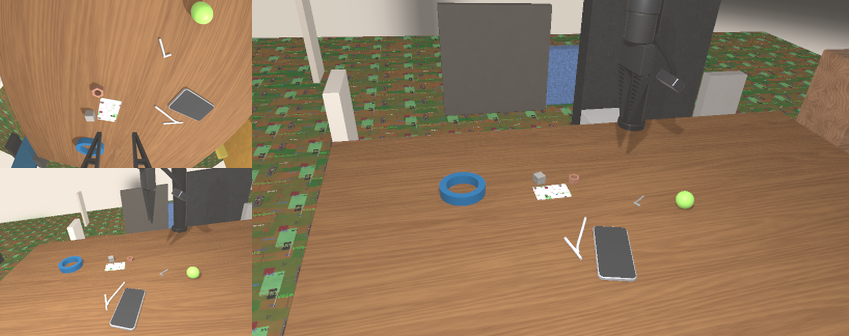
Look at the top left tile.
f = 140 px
Operator: I wonder which is closer to the gripper fingertips, the block at (89, 116) or the nut at (96, 93).
Robot: the nut
Operator: What's the remaining forward stroke to the ball at (202, 12) in millimetres? A rough figure will do. Spell it out.
Robot: one hundred forty-three millimetres
Operator: Distance from the jaw tips to the card at (108, 109) along the approach axis in millimetres? A rough figure will do. Spell it out.
Robot: one hundred eighty-one millimetres
